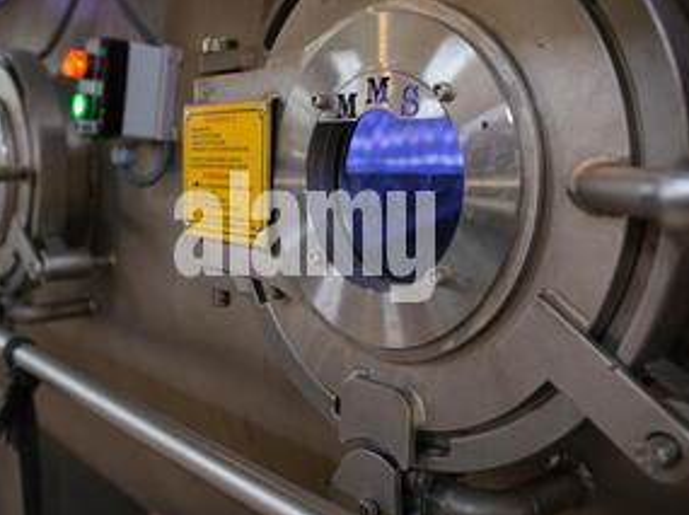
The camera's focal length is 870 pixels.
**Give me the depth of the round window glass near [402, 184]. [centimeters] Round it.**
Roughly 72 cm.

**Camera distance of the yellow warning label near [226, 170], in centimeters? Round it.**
Roughly 59 cm.

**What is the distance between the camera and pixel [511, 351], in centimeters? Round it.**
Roughly 44 cm.

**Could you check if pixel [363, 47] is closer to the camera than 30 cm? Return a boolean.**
False

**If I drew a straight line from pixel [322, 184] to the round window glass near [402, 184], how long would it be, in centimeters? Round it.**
Roughly 20 cm.

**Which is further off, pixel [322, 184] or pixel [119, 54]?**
Pixel [119, 54].

